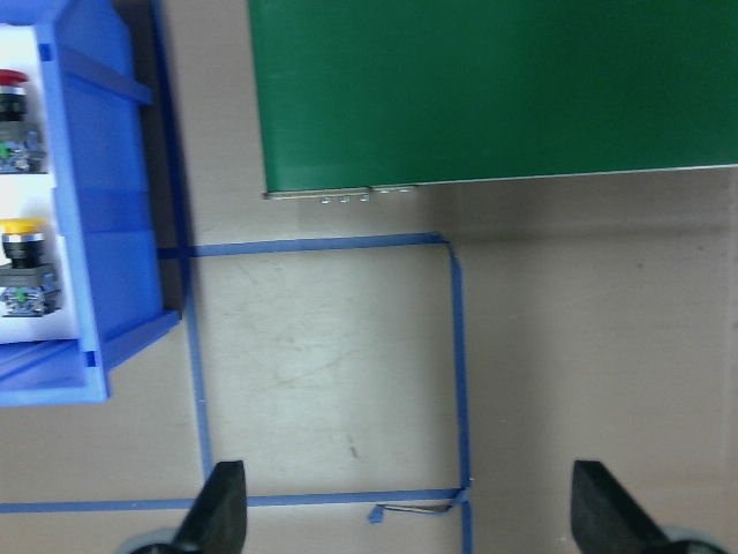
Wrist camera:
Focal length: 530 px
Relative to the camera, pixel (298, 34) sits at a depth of 15.0 inches.
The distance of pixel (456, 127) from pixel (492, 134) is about 1.1 inches.
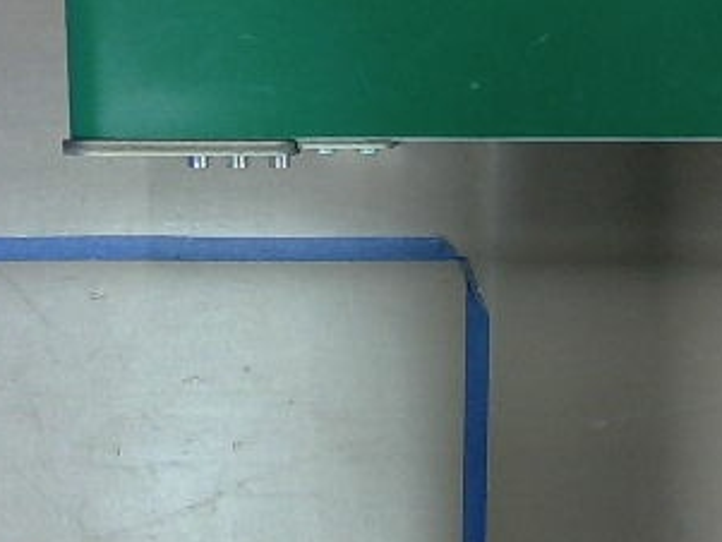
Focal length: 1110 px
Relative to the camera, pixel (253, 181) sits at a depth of 18.0 inches.
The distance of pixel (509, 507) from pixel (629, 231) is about 5.0 inches.
